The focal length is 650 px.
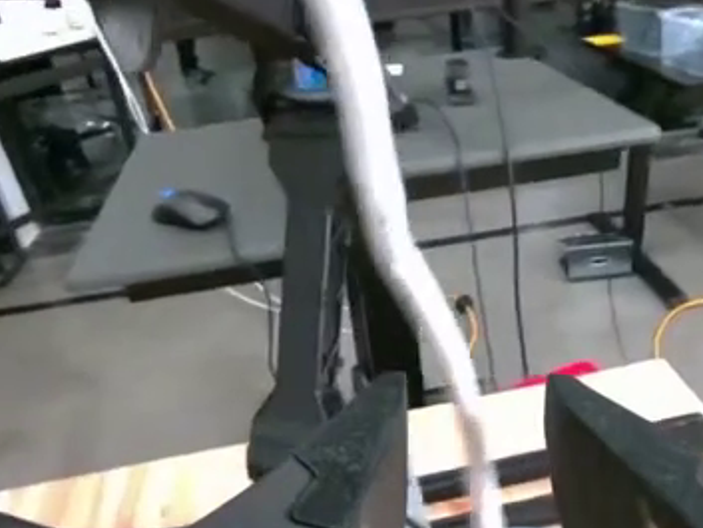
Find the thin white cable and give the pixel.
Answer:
(389,228)

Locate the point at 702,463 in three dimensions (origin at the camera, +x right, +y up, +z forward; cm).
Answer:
(3.9, -2.2, 6.8)

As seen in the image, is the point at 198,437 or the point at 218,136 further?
the point at 198,437

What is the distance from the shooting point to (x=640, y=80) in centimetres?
218.4

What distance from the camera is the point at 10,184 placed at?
2.985m

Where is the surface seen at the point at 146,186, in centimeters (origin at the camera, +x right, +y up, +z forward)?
(-32.0, 12.2, 106.0)

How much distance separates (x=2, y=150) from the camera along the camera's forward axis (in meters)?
2.945

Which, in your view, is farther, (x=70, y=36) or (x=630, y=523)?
(x=70, y=36)

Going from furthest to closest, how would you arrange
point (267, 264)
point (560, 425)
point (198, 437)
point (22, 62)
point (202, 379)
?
point (22, 62)
point (202, 379)
point (198, 437)
point (267, 264)
point (560, 425)

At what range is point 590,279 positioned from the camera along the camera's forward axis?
2351mm

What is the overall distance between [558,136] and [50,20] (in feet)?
8.374

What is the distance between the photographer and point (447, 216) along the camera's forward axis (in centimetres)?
297.8

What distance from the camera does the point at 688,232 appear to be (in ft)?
8.381

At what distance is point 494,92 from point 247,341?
4.849ft

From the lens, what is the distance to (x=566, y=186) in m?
3.096

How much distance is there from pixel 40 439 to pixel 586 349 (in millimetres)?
1684

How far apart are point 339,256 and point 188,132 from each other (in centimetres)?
84.4

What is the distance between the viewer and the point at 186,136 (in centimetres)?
125.9
